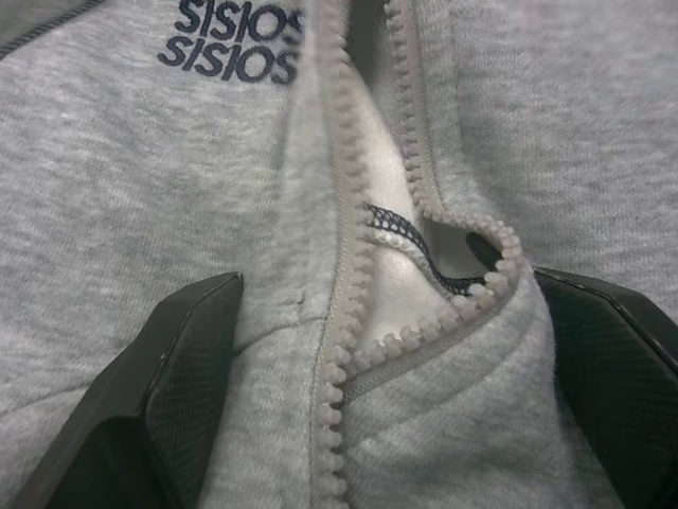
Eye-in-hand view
Operator: Give the depth of the point at (295,384) relative to the camera. No need to be exact.
Robot: 0.08 metres, roughly.
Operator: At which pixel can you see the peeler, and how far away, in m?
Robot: This image doesn't seem to have a peeler in it.
Operator: Could you estimate how far the point at (438,223) is from the camera? No need to be exact.
Robot: Around 0.09 metres.
Operator: Estimate the camera's range to the zipper located at (339,319). No need to be exact.
Robot: It's about 0.08 metres away.
